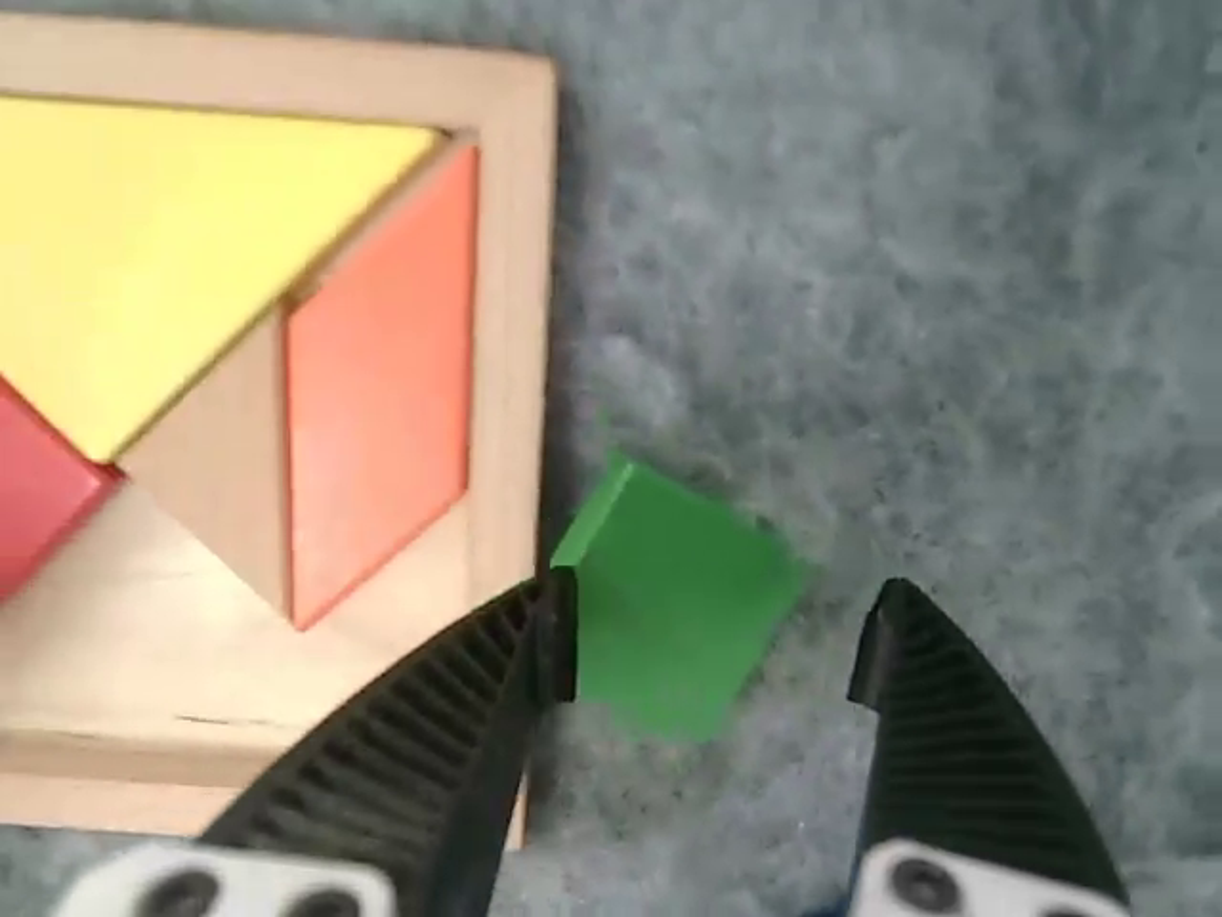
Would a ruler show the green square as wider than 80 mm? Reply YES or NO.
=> NO.
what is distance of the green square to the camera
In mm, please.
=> 131 mm.
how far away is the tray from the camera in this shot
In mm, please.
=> 123 mm.
